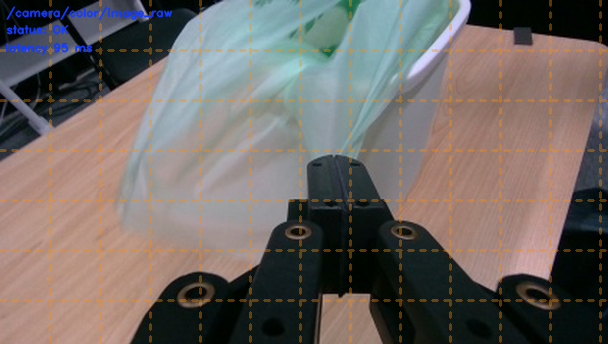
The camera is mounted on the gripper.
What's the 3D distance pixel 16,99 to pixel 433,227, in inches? approximately 74.7 inches
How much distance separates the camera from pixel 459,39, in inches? approximately 17.3 inches
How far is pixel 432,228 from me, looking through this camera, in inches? approximately 10.3 inches
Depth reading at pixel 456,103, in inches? approximately 14.0 inches
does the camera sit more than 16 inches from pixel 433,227 nope
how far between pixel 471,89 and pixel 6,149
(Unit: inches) approximately 80.8 inches
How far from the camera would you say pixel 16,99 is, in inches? approximately 56.4 inches
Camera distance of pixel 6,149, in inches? approximately 60.8 inches
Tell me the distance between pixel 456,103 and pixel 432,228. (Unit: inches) approximately 6.7 inches
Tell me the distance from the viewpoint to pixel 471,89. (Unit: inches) approximately 14.5 inches
